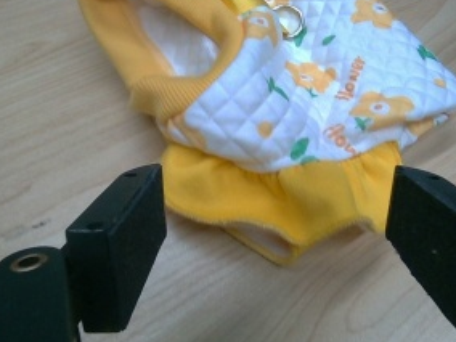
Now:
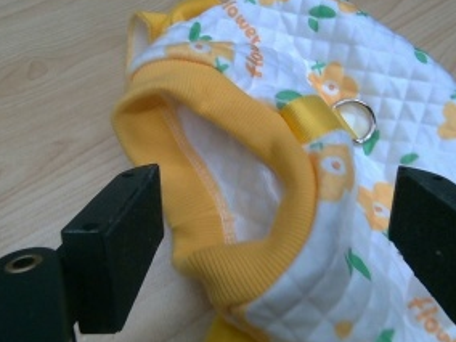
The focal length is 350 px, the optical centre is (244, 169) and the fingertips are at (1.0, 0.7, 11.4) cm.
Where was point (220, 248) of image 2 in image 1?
[163, 77]
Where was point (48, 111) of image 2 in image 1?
[23, 22]
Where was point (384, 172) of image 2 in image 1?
[311, 56]
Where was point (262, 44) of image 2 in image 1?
out of view
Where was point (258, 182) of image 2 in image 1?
[202, 52]
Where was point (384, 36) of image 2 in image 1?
out of view
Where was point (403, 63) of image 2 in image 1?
out of view
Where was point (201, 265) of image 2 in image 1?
[145, 86]
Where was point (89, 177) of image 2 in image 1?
[59, 67]
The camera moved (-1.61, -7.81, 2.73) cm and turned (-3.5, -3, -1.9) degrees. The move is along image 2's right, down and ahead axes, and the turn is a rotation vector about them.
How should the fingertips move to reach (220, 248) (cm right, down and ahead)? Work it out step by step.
In image 1: (163, 77)
Lens distortion: small
With the camera's turn undone = (163, 77) rotated by (3.5, 3, 1.9) degrees = (184, 52)
Shift in y = 52 - 248 = -196 px
Pixels from centre = 52 - 169 = -117 px
Depth = (focal length * move down - pixels from centre * move ahead) / shift = (350 * (-7.81) - (-117) * 2.73) / (-196) = (-2733.5 - (-319.41)) / (-196) = -2414.09 / (-196) = 12.3 cm
Right of the camera = (x - centre x) * depth / focal length = (220 - 244) * 12.3 / 350 = -0.8 cm
Down from the camera = (y - centre y) * depth / focal length = (248 - 169) * 12.3 / 350 = 2.8 cm
From the fingertips = (right, down, depth) - fingertips = (-0.8, 2.8, 12.3) - (1.0, 0.7, 11.4) = (-1.8, 2.1, 0.9) cm
Between the fingers? no
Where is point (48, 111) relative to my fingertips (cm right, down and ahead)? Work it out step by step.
In image 1: (23, 22)
Lens distortion: small
With the camera's turn undone = (23, 22) rotated by (3.5, 3, 1.9) degrees = (47, -6)
Shift in y = -6 - 111 = -117 px
Pixels from centre = -6 - 169 = -175 px
Depth = (focal length * move down - pixels from centre * move ahead) / shift = (350 * (-7.81) - (-175) * 2.73) / (-117) = (-2733.5 - (-477.75)) / (-117) = -2255.75 / (-117) = 19.3 cm
Right of the camera = (x - centre x) * depth / focal length = (48 - 244) * 19.3 / 350 = -10.8 cm
Down from the camera = (y - centre y) * depth / focal length = (111 - 169) * 19.3 / 350 = -3.2 cm
From the fingertips = (right, down, depth) - fingertips = (-10.8, -3.2, 19.3) - (1.0, 0.7, 11.4) = (-11.8, -3.9, 7.9) cm
Between the fingers? no
